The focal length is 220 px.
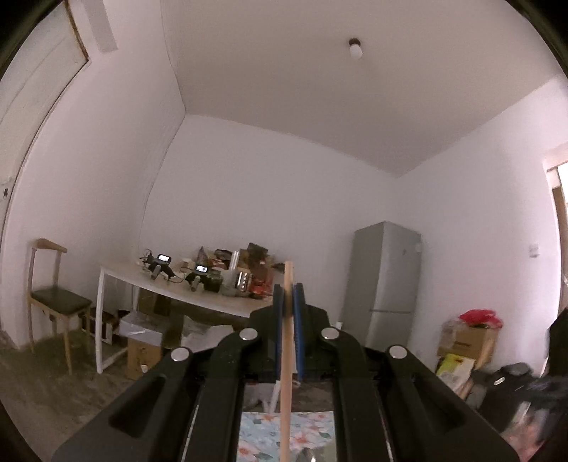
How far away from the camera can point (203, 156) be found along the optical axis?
93.47 inches

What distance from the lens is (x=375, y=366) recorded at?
0.07 metres

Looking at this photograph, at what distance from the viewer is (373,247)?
6.905ft

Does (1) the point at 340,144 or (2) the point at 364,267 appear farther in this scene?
(1) the point at 340,144

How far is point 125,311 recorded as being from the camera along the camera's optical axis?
169.7cm

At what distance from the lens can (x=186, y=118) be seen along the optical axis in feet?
7.99

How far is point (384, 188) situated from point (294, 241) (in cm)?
151.7

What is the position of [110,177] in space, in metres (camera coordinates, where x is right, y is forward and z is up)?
(-1.494, 1.387, 0.513)

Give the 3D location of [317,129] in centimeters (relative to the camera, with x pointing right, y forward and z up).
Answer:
(41.6, 242.4, 130.9)

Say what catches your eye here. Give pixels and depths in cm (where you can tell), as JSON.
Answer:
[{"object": "wooden chopstick", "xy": [286, 355]}, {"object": "strip", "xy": [287, 379]}, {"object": "wooden chair", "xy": [53, 306]}, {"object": "grey fridge", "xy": [387, 281], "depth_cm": 192.0}, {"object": "cluttered white table", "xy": [178, 291], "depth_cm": 98.9}]

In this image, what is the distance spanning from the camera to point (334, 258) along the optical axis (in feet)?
8.06

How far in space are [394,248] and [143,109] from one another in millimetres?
2842

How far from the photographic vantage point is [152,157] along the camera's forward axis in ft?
6.62

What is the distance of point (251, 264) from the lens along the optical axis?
1867mm

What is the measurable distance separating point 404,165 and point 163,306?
10.711 ft

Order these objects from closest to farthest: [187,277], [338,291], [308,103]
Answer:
[187,277] < [308,103] < [338,291]

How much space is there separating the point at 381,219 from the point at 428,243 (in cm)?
76.8

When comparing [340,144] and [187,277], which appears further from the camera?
[340,144]
